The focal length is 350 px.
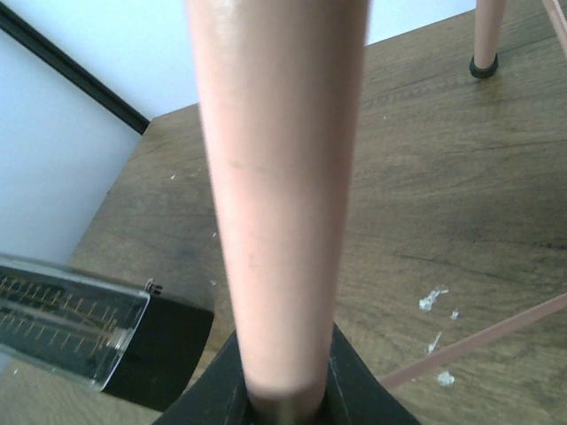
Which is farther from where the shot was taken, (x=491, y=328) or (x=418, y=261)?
(x=418, y=261)

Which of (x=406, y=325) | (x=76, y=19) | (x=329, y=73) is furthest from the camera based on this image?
(x=76, y=19)

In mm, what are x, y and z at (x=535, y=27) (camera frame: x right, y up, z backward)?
(204, 149, -275)

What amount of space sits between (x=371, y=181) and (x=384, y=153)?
0.030m

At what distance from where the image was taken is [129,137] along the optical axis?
75.6cm

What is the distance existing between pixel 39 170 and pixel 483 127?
703 millimetres

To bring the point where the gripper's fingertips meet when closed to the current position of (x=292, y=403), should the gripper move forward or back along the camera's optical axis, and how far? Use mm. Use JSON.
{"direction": "back", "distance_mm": 38}

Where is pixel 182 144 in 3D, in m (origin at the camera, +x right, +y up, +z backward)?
(-0.164, 0.112, -0.568)

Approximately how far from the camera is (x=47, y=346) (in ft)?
0.812

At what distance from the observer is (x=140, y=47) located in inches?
21.42

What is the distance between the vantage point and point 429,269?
0.748ft

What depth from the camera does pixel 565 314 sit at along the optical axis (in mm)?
175

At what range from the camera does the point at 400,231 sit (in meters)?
0.254

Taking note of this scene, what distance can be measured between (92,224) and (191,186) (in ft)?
0.906

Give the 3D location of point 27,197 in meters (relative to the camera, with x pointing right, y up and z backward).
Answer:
(-0.458, 0.026, -0.616)

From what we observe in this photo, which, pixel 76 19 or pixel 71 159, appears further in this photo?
pixel 71 159

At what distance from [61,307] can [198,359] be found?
0.120m

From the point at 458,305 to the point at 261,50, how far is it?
221mm

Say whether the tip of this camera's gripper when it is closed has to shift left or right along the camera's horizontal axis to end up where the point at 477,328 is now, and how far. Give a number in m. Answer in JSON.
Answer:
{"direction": "right", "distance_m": 0.110}

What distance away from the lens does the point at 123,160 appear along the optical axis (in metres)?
0.745

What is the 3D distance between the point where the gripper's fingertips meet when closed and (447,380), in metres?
0.144

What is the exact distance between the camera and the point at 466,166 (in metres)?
0.249

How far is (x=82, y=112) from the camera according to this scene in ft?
2.245

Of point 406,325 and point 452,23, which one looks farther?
point 452,23

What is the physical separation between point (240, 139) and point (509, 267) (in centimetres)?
22.2

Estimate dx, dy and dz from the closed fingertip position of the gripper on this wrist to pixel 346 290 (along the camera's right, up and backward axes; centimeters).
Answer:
(4.7, -2.4, -16.0)

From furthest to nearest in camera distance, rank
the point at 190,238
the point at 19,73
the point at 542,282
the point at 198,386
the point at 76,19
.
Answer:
the point at 19,73, the point at 76,19, the point at 190,238, the point at 542,282, the point at 198,386
